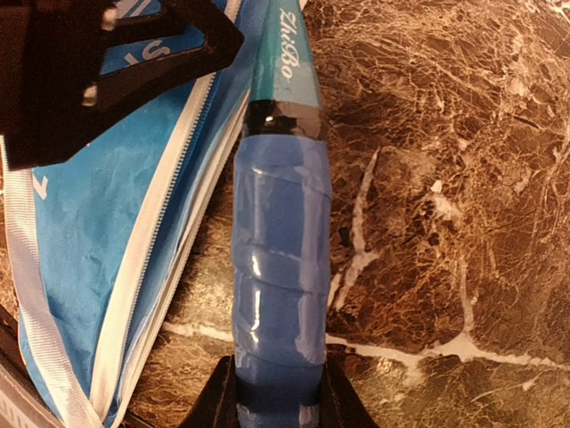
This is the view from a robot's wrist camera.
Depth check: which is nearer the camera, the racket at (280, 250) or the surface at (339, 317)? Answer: The racket at (280, 250).
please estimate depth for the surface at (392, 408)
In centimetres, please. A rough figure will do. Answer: 12 centimetres.
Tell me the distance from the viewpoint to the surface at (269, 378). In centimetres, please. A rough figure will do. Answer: 7 centimetres.
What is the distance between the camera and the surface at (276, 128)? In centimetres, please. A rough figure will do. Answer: 7 centimetres.
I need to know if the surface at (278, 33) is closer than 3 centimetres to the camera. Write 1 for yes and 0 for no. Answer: 0
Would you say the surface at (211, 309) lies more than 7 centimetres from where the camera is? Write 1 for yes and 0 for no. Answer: 1
